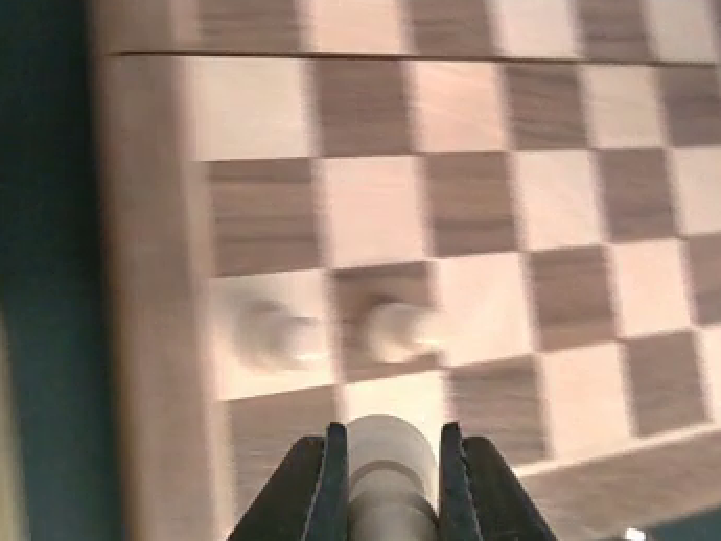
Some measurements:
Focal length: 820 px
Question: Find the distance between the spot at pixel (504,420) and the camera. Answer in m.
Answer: 0.232

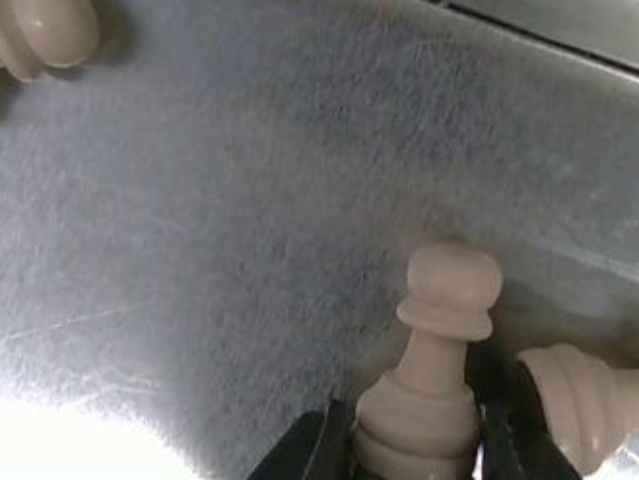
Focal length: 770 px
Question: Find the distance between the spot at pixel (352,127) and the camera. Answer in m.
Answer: 0.097

